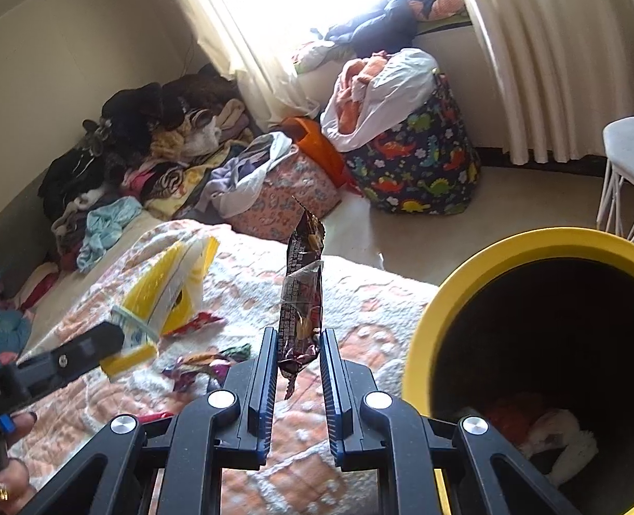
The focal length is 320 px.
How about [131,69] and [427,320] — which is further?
[131,69]

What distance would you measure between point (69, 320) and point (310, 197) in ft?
3.722

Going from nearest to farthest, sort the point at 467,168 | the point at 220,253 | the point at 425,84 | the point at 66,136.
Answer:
1. the point at 220,253
2. the point at 425,84
3. the point at 467,168
4. the point at 66,136

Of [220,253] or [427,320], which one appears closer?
[427,320]

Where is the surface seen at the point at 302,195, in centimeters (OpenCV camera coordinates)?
(-6.6, -28.3, 145.2)

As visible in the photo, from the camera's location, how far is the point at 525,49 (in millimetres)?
684

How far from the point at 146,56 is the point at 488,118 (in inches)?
97.36

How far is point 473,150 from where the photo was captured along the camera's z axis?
1115 mm

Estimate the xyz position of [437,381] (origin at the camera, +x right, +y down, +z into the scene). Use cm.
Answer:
(8.9, 8.9, 20.8)

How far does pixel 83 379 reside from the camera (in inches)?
16.08

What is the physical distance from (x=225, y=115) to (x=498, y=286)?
1778 mm

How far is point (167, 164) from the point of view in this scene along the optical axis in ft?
5.212

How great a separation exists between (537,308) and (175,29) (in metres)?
2.804

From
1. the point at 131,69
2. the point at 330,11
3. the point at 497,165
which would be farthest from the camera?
the point at 131,69

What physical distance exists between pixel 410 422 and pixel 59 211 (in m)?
2.003

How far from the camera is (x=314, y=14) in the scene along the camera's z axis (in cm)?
148.3

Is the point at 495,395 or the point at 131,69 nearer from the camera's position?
the point at 495,395

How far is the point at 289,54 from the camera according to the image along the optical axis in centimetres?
147.8

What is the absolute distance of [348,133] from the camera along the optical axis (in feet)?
3.424

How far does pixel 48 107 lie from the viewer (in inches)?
59.91

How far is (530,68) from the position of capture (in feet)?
2.371

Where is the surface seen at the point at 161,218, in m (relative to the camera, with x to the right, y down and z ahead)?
(-0.812, -0.206, 1.527)

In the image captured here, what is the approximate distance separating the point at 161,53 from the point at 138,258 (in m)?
2.261
